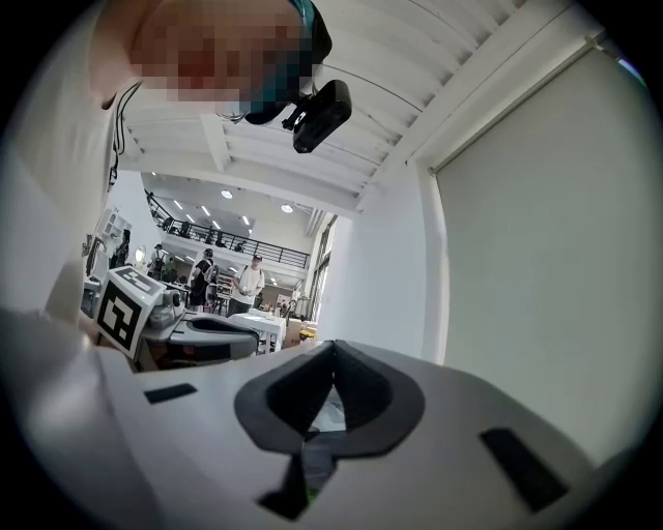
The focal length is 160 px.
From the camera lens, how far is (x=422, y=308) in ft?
2.649

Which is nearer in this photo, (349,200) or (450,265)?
(450,265)

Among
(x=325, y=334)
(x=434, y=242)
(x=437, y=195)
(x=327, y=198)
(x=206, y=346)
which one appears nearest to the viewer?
(x=206, y=346)

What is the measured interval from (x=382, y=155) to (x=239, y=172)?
6.199ft

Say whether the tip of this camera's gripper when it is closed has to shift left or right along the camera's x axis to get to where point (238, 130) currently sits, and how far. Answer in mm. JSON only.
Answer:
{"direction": "left", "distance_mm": 1091}

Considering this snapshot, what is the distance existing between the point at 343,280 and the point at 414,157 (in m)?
1.772

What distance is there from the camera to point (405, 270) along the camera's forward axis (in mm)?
1044

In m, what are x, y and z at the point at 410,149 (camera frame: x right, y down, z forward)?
(0.725, -1.076, 1.167)

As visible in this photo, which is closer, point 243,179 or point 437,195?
point 437,195

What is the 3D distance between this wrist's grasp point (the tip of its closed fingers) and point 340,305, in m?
2.125

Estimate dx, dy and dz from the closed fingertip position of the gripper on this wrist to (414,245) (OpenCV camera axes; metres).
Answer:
(0.572, -0.188, 0.892)

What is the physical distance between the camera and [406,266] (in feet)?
3.421

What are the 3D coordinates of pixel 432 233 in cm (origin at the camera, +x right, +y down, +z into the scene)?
(67.6, -21.7, 94.4)

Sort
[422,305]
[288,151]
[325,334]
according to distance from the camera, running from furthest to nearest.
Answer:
[325,334], [288,151], [422,305]

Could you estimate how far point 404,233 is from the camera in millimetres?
1144

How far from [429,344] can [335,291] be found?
6.292 ft

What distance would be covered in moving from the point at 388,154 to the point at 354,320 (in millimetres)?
1863

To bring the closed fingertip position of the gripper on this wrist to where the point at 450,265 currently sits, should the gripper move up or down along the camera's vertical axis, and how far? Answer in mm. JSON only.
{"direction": "up", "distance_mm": 53}

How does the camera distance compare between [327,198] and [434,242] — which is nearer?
[434,242]

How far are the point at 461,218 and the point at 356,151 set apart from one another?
132.8cm

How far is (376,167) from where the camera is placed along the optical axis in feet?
5.532

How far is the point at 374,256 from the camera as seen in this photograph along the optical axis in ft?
5.105

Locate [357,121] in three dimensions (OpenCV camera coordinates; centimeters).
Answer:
(24.7, -139.9, 119.4)

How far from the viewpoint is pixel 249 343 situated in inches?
6.50

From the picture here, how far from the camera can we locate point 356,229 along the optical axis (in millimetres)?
2281

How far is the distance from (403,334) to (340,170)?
1.942 m

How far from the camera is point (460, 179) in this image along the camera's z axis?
883 millimetres
